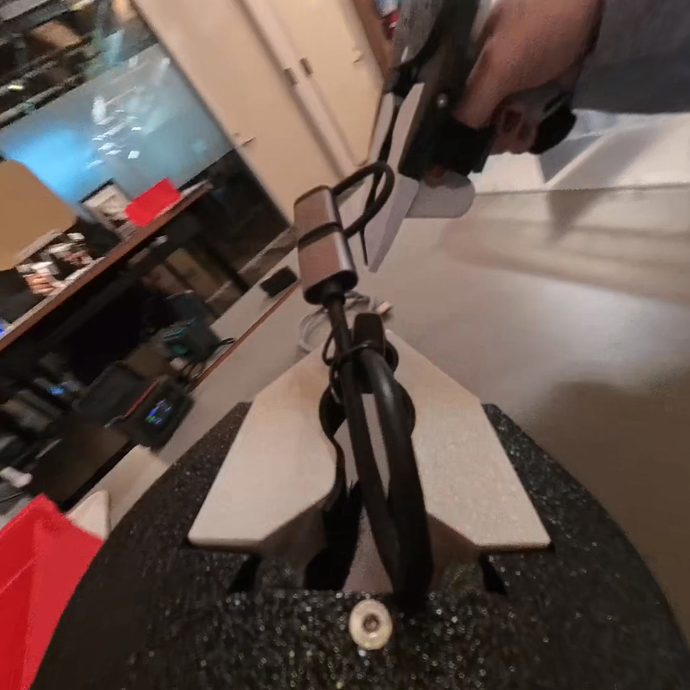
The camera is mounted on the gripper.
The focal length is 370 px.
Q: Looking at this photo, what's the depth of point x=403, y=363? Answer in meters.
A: 0.11 m.
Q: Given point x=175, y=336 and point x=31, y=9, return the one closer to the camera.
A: Point x=175, y=336.
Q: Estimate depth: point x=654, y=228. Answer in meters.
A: 0.26 m.
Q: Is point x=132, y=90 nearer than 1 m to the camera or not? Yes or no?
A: No.
